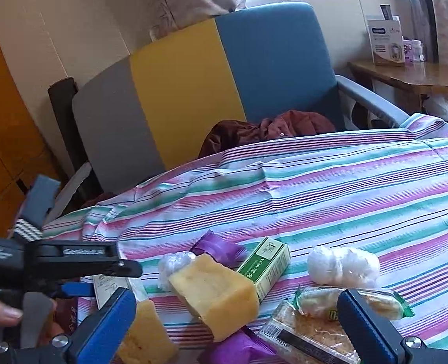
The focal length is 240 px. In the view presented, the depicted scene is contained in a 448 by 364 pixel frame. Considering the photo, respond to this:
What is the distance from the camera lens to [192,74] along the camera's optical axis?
0.844 meters

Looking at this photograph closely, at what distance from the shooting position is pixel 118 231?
1.379 feet

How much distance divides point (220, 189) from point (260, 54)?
62.7 centimetres

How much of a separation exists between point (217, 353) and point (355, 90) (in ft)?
2.693

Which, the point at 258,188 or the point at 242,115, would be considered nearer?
the point at 258,188

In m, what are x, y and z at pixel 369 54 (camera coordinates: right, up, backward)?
(0.721, 0.686, -0.950)

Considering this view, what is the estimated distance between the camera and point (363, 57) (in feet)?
3.168

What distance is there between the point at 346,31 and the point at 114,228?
127.4 centimetres

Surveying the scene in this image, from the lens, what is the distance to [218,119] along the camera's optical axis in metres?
0.895

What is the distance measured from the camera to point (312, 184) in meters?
0.353

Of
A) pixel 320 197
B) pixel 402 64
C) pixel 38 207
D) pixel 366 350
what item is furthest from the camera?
pixel 402 64

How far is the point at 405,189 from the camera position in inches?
10.98

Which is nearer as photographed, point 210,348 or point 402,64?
point 210,348

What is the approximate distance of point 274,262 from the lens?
234mm

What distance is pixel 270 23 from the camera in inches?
29.34

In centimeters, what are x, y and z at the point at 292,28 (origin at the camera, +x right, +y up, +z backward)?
(23.7, 58.2, -73.9)

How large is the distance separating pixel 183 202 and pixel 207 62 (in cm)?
64.0
